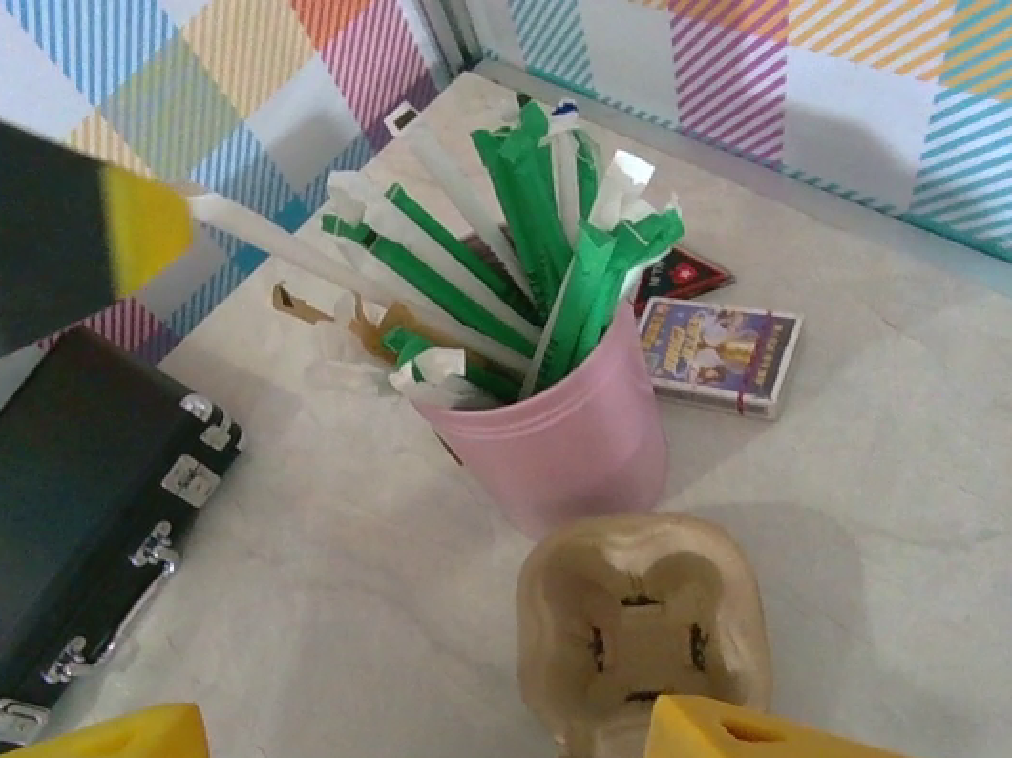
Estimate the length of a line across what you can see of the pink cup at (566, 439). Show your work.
True size ≈ 9.3 cm
Edges: (481, 482), (653, 396)
Apparent size = √((653 − 481)² + (482 − 396)²) = 192 px
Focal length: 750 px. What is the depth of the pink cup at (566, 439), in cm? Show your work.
Depth = focal length × true size ÷ apparent size = 750 × 9.3 ÷ 192 = 36.3 cm
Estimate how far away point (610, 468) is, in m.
0.36
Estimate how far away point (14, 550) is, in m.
0.52
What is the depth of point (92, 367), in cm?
57.5
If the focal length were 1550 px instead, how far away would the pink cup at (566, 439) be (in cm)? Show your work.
Depth = focal length × true size ÷ apparent size = 1550 × 9.3 ÷ 192 = 75.1 cm
